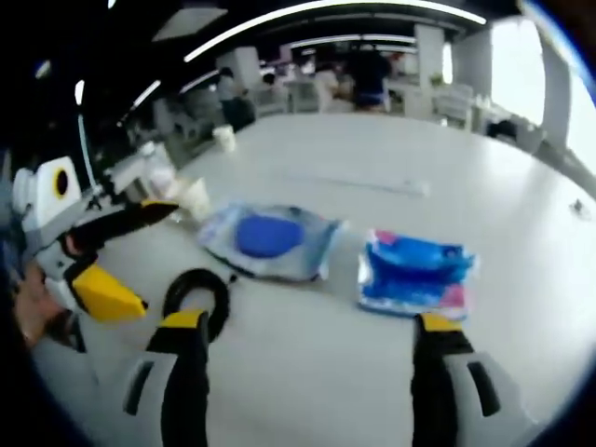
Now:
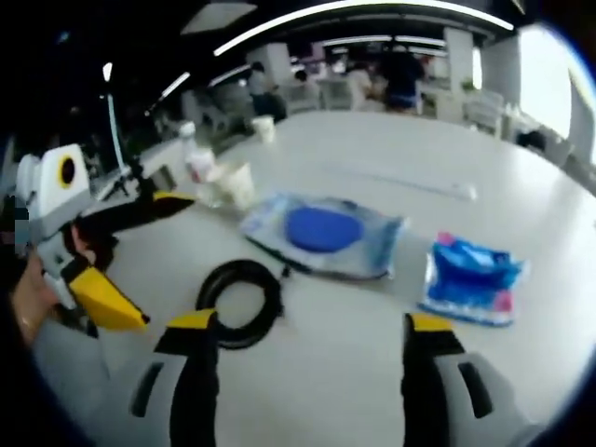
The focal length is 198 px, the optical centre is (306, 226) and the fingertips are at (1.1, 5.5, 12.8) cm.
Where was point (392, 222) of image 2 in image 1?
[332, 225]
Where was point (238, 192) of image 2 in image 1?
[195, 205]
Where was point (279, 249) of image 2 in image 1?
[227, 257]
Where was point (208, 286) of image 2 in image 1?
[171, 294]
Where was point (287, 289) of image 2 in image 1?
[234, 293]
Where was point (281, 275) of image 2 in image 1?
[229, 280]
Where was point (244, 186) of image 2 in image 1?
[200, 200]
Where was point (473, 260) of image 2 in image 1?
[416, 257]
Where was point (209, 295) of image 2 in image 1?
[174, 302]
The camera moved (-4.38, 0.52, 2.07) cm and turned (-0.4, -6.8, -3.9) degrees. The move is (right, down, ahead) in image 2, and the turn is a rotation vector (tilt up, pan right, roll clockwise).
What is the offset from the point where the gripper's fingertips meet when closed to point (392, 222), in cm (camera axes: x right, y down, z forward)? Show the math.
Same point in image 1: (332, 225)
Lens distortion: too large to triangulate
Depth ≈ 23.8 cm
Right of the camera ≈ 11.0 cm
Down from the camera ≈ -0.6 cm
Offset = (right, down, depth) − fingertips = (11.0, -0.6, 23.8) − (1.1, 5.5, 12.8) = (9.9, -6.1, 11.0) cm
Between the fingers? no
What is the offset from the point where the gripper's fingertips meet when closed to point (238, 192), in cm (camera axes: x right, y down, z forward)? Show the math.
Same point in image 1: (195, 205)
Lens distortion: too large to triangulate
Depth ≈ 29.9 cm
Right of the camera ≈ -10.8 cm
Down from the camera ≈ -5.5 cm
Offset = (right, down, depth) − fingertips = (-10.8, -5.5, 29.9) − (1.1, 5.5, 12.8) = (-11.9, -11.0, 17.1) cm
Between the fingers? no
